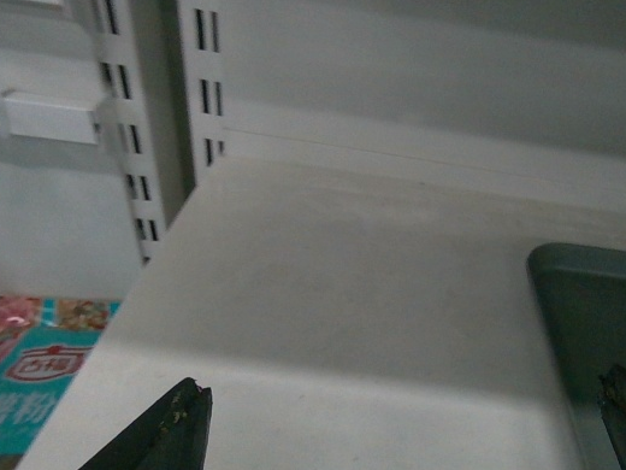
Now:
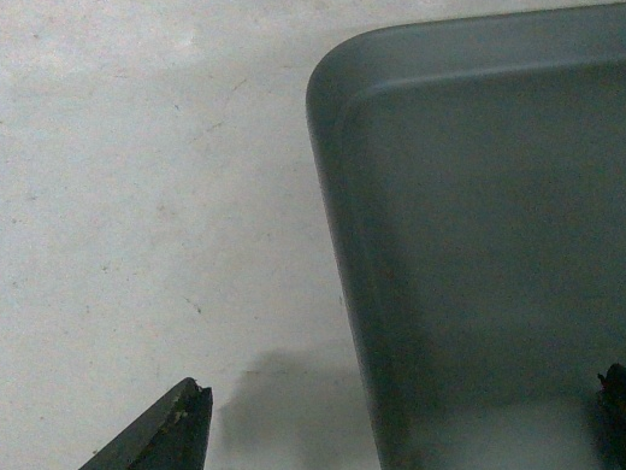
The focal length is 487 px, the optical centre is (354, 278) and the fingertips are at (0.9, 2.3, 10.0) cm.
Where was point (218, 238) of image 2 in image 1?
[475, 310]
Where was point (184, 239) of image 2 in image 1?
[460, 307]
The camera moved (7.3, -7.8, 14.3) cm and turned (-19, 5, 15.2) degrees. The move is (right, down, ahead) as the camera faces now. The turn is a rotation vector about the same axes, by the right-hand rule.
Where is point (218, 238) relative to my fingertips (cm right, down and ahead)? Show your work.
In image 1: (475, 310)
Lens distortion: small
With the camera's turn undone = (475, 310) rotated by (19, -5, -15.2) degrees = (417, 119)
Parallax in x = 417 - 218 = 199 px
Pixels from centre = 417 - 354 = 63 px
Depth = (focal length · move right - pixels from centre · move ahead) / parallax = (487 · 7.3 - 63 · 14.3) / 199 = (3555.1 - 900.9) / 199 = 2654.2 / 199 = 13.3 cm
Right of the camera = (x - centre x) · depth / focal length = (218 - 354) · 13.3 / 487 = -3.7 cm
Down from the camera = (y - centre y) · depth / focal length = (238 - 278) · 13.3 / 487 = -1.1 cm
From the fingertips = (right, down, depth) - fingertips = (-3.7, -1.1, 13.3) - (0.9, 2.3, 10.0) = (-4.6, -3.4, 3.3) cm
Between the fingers? no
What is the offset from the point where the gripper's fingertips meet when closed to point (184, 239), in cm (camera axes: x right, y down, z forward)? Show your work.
In image 1: (460, 307)
Lens distortion: small
With the camera's turn undone = (460, 307) rotated by (19, -5, -15.2) degrees = (402, 120)
Parallax in x = 402 - 184 = 218 px
Pixels from centre = 402 - 354 = 48 px
Depth = (focal length · move right - pixels from centre · move ahead) / parallax = (487 · 7.3 - 48 · 14.3) / 218 = (3555.1 - 686.4) / 218 = 2868.7 / 218 = 13.2 cm
Right of the camera = (x - centre x) · depth / focal length = (184 - 354) · 13.2 / 487 = -4.6 cm
Down from the camera = (y - centre y) · depth / focal length = (239 - 278) · 13.2 / 487 = -1.1 cm
From the fingertips = (right, down, depth) - fingertips = (-4.6, -1.1, 13.2) - (0.9, 2.3, 10.0) = (-5.5, -3.4, 3.2) cm
Between the fingers? no
